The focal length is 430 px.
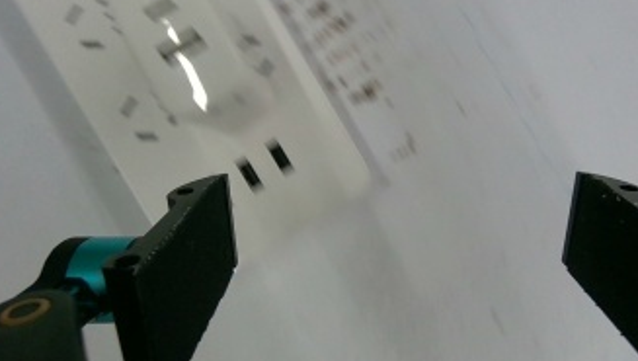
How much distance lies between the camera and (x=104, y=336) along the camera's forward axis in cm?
20.1

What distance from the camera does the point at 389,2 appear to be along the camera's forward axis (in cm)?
20.2

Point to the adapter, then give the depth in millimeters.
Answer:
(190,63), 173 millimeters

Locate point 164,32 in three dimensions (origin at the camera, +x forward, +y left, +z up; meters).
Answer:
(0.173, 0.061, 0.059)

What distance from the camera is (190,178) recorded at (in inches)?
6.80

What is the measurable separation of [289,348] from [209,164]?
94mm

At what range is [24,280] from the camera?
201 mm

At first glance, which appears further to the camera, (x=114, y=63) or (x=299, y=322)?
(x=299, y=322)

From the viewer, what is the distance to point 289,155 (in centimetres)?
17.3

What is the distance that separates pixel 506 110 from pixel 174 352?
184 mm

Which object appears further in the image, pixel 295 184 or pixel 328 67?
pixel 328 67

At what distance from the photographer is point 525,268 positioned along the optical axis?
0.20 m

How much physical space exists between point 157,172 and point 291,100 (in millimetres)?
60

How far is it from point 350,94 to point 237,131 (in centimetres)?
6.0

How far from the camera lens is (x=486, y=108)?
0.662 ft

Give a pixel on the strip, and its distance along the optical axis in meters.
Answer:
(118, 26), 0.173 meters

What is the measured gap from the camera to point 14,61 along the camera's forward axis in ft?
0.66

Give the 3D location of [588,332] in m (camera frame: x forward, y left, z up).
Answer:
(0.202, -0.134, -0.076)
